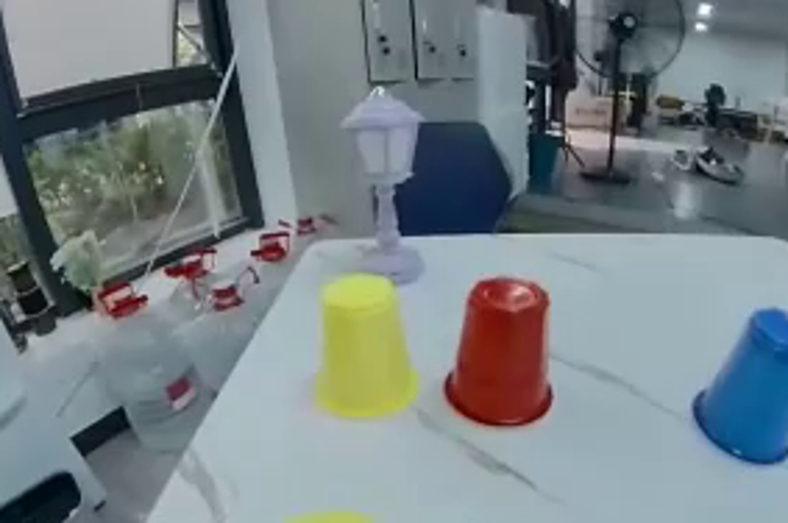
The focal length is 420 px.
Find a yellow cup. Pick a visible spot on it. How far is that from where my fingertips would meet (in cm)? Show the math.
Where the fingertips would meet: at (316, 519), depth ~ 10.7 cm
Yellow cup: at (368, 343), depth ~ 25.7 cm
Ahead = object depth - fingertip depth = 25.7 - 10.7 = 15.0 cm
Right of the fingertips ~ 2.3 cm
Down from the fingertips ~ -4.0 cm
Straight-line distance = sqrt(ahead**2 + right**2 + down**2) = sqrt(15.0**2 + 2.3**2 + (-4.0)**2) = 15.7 cm
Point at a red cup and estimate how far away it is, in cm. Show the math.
Location: (502, 349)
Edge pixels: (458, 351), (547, 351)
Size in pixels = 547 - 458 = 89 px
True size ~ 5.4 cm
Distance from the camera = focal length * true size / size in pixels = 420 * 5.4 / 89 = 25.5 cm
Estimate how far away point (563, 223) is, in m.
2.024
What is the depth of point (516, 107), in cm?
207.3
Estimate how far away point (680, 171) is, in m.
2.677
